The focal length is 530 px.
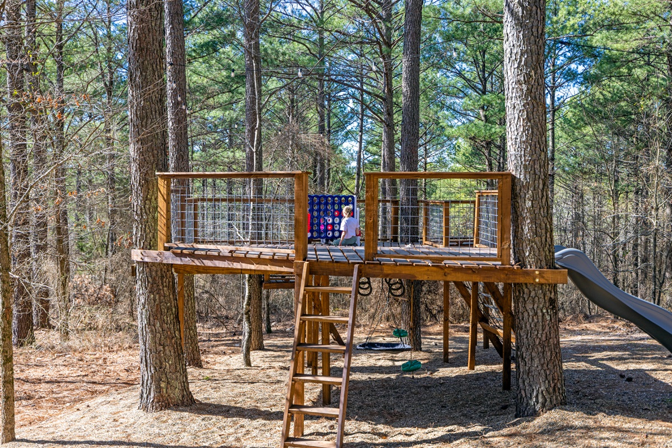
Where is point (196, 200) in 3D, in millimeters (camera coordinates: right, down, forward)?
(-2315, -387, 8797)

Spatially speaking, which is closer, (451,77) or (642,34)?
(642,34)

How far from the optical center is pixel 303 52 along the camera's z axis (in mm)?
17203

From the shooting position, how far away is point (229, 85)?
17.0 metres

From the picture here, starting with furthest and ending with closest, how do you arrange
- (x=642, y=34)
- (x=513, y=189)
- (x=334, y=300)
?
(x=334, y=300), (x=642, y=34), (x=513, y=189)

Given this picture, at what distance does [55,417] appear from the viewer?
767 centimetres

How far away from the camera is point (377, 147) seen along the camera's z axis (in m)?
26.3

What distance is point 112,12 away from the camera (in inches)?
287

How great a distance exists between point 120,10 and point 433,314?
39.1 feet

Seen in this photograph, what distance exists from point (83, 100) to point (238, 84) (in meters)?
9.18

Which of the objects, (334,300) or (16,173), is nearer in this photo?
(16,173)

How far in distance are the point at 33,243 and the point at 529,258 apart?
32.3 ft

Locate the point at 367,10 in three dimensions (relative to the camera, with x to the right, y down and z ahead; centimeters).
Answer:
(69, -467, 1158)

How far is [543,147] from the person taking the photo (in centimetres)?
602

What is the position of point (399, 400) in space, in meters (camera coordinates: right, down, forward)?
(0.94, 2.59, 7.78)

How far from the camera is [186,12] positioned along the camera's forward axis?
15023mm

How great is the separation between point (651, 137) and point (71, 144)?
14984mm

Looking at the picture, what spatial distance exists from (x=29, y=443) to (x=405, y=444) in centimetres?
433

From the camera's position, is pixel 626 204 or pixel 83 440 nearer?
pixel 83 440

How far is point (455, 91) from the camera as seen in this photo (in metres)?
22.1

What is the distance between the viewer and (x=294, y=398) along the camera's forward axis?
611 cm

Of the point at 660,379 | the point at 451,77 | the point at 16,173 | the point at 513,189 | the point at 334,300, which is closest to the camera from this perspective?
the point at 513,189

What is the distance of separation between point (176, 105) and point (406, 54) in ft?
16.7
